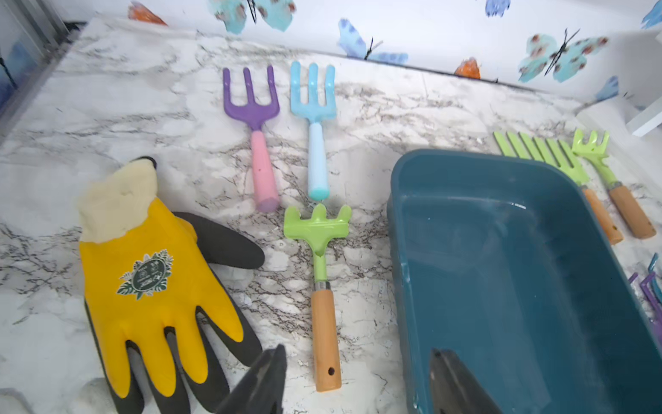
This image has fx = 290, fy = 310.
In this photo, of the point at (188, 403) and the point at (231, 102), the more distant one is the point at (231, 102).
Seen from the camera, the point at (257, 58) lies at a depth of 453 millimeters.
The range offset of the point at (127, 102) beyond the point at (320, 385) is 129 millimeters.
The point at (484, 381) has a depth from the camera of 278 millimeters.
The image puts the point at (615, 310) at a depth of 267 millimeters.
